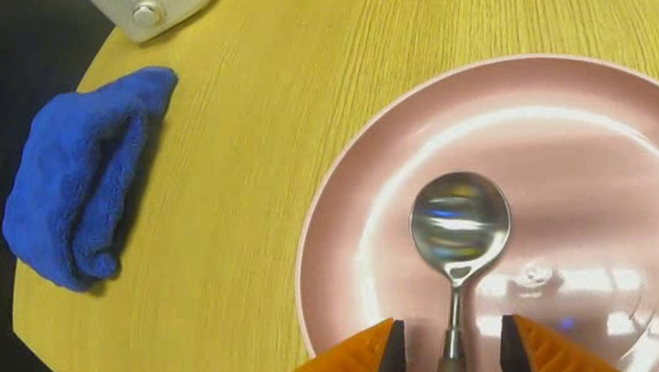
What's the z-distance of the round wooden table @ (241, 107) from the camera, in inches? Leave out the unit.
11.2
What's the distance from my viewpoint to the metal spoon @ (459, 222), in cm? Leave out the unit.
17.0
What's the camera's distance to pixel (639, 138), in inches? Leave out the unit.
5.7
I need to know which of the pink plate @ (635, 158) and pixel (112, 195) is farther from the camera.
pixel (112, 195)
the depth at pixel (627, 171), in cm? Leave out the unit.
14.6
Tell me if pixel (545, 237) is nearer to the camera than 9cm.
No.
